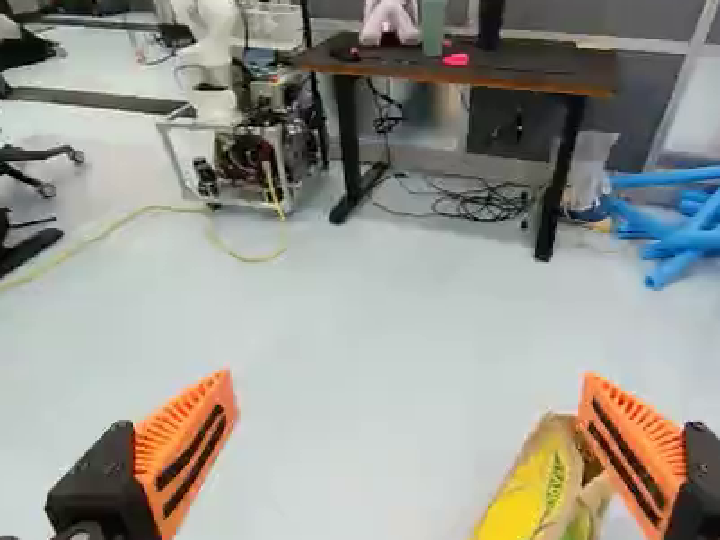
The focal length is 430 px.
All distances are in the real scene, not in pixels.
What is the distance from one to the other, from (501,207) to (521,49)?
62.2 cm

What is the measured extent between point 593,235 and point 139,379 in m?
1.698

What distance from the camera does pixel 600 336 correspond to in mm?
1272

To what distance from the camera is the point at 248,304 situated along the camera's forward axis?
4.921ft

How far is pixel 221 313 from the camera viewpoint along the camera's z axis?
4.831ft

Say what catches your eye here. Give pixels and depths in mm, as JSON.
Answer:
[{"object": "pink plush toy", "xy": [388, 11], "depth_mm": 1645}, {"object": "green cup", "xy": [431, 22], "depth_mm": 1476}, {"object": "dark table", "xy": [518, 69], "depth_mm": 1393}]

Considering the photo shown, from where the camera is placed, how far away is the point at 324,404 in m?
1.164

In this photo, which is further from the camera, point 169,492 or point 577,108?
point 577,108

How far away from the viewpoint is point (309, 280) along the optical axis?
5.184 ft

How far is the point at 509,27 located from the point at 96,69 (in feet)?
11.685

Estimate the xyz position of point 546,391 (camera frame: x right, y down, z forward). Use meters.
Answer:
(0.514, 0.336, 1.129)

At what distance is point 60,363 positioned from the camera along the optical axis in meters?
1.350

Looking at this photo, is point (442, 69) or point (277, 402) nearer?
point (277, 402)

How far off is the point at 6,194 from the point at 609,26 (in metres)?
2.758

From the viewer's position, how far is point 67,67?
4.007 meters

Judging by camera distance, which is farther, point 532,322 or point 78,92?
point 78,92

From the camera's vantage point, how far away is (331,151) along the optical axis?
230.2cm

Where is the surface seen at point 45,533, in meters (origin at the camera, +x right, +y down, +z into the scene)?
(-0.672, 0.568, 0.959)
